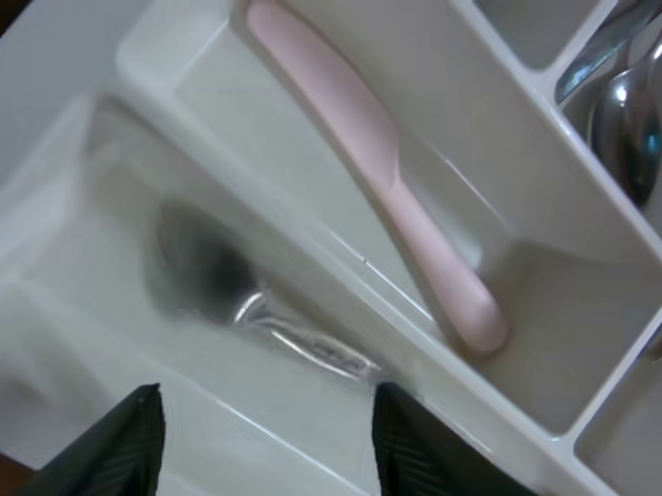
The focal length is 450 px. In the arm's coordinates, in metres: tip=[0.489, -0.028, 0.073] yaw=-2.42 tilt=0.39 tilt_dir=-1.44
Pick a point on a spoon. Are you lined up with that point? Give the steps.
Spoon: pixel (624, 117)
Spot straight below the gripper: (223, 307)
Gap right in the picture ~ 0.176 m
Gap up in the picture ~ 0.078 m
Picture right, in the arm's axes = (cos(yaw), sin(yaw)) = (cos(-2.42), sin(-2.42)) = (-0.751, -0.661)
Picture up, in the arm's axes = (-sin(yaw), cos(yaw)) = (0.661, -0.751)
Move = gap right * picture right + gap up * picture up = 0.176 * (-0.751, -0.661) + 0.078 * (0.661, -0.751) = (-0.081, -0.175) m
Goal = tip + move = (0.489, -0.028) + (-0.081, -0.175) = (0.408, -0.203) m
Length of the move = sqrt((-0.081)**2 + (-0.175)**2) = 0.193 m
Lined up (within 0.02 m)? 0.193 >= 0.02, so no
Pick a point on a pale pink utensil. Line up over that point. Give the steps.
Pale pink utensil: pixel (345, 104)
Spot straight below the gripper: (223, 307)
Gap right in the picture ~ 0.047 m
Gap up in the picture ~ 0.077 m
Picture right, in the arm's axes = (cos(yaw), sin(yaw)) = (cos(-2.42), sin(-2.42)) = (-0.751, -0.661)
Picture up, in the arm's axes = (-sin(yaw), cos(yaw)) = (0.661, -0.751)
Move = gap right * picture right + gap up * picture up = 0.047 * (-0.751, -0.661) + 0.077 * (0.661, -0.751) = (0.016, -0.089) m
Goal = tip + move = (0.489, -0.028) + (0.016, -0.089) = (0.505, -0.117) m
Length of the move = sqrt(0.016**2 + (-0.089)**2) = 0.090 m
Lined up already (within 0.02 m)? 0.090 >= 0.02, so no
